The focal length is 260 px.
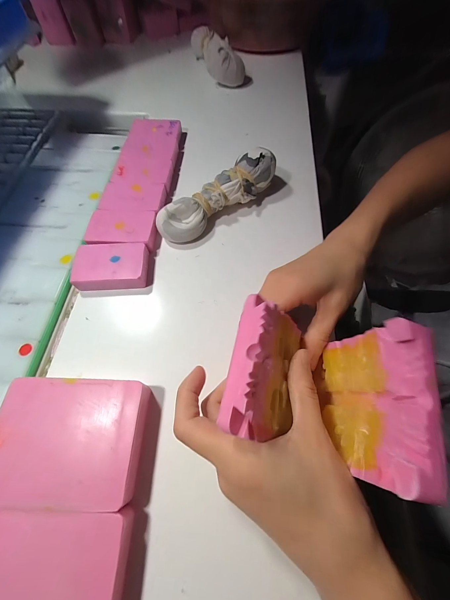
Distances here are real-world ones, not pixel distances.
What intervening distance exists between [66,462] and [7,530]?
4.3cm

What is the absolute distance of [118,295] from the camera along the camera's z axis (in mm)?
258

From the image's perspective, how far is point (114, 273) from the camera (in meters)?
0.249

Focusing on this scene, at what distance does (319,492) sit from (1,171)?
49.2cm

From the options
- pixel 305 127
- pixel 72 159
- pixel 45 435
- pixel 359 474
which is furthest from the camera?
pixel 305 127

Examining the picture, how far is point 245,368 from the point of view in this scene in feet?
0.433

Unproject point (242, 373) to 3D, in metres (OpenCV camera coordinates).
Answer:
(0.009, 0.038, 0.132)

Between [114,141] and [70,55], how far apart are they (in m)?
0.343

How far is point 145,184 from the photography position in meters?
0.310

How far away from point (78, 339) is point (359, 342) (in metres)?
0.238

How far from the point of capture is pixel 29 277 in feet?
0.850

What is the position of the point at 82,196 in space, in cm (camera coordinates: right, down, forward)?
(-17.4, -12.7, 31.1)

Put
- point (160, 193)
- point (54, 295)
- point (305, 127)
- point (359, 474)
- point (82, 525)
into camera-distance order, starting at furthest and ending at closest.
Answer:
point (305, 127)
point (160, 193)
point (54, 295)
point (82, 525)
point (359, 474)

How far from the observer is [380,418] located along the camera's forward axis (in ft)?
0.440

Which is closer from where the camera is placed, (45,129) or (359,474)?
(359,474)

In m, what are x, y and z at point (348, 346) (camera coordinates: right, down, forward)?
(0.085, 0.032, 0.174)

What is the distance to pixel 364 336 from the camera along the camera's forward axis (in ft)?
0.529

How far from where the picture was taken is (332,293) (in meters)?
0.188

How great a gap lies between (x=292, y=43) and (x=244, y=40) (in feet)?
0.282

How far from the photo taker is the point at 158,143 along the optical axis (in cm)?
34.2

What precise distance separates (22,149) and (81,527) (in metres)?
0.457

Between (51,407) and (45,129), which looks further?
(45,129)

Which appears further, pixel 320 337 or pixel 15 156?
pixel 15 156
